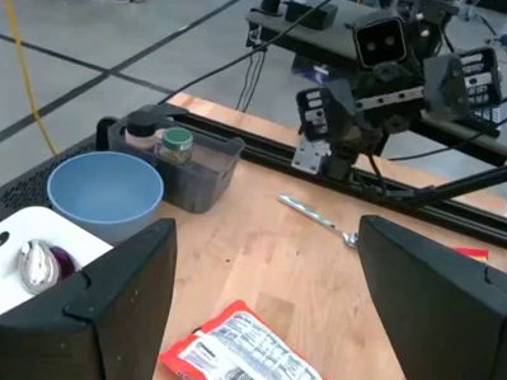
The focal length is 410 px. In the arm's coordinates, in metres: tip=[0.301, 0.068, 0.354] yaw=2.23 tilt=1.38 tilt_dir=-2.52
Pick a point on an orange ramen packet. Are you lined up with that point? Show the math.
Orange ramen packet: pixel (233, 351)
Where the gripper would land, going straight down: below the picture
Gap right in the picture ≈ 0.056 m
Gap up in the picture ≈ 0.180 m
Picture right, in the arm's axes = (cos(yaw), sin(yaw)) = (cos(2.23), sin(2.23)) = (-0.612, 0.790)
Picture up, in the arm's axes = (-sin(yaw), cos(yaw)) = (-0.790, -0.612)
Move = gap right * picture right + gap up * picture up = 0.056 * (-0.612, 0.790) + 0.180 * (-0.790, -0.612) = (-0.176, -0.066) m
New position = tip + move = (0.301, 0.068) + (-0.176, -0.066) = (0.125, 0.002) m
Length of the move = sqrt((-0.176)^2 + (-0.066)^2) = 0.188 m
Lined up (within 0.02 m)? 0.188 >= 0.02, so no
